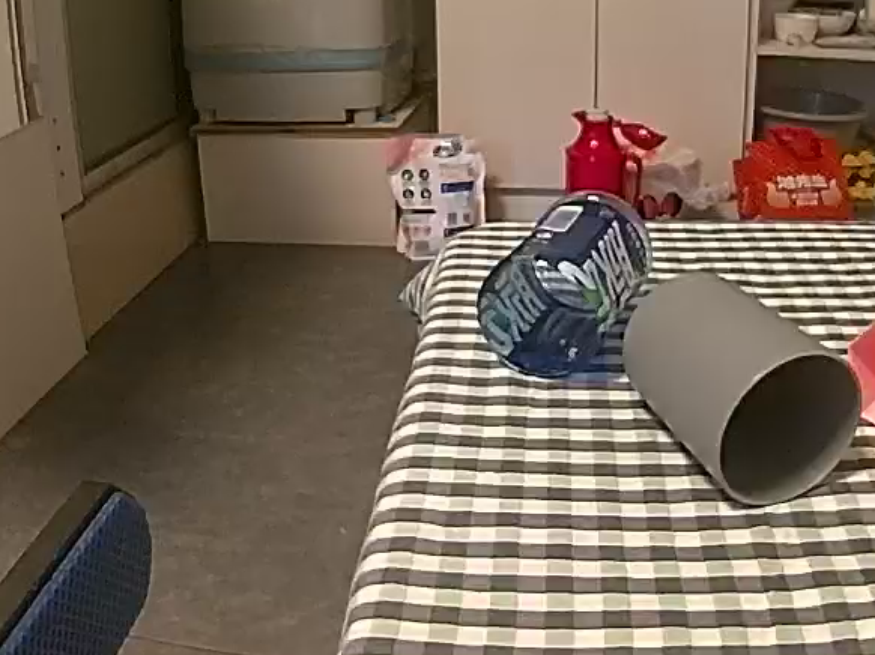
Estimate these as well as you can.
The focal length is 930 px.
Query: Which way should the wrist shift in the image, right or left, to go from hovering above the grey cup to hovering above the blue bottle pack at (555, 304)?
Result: left
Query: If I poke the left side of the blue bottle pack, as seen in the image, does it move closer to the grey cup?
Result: yes
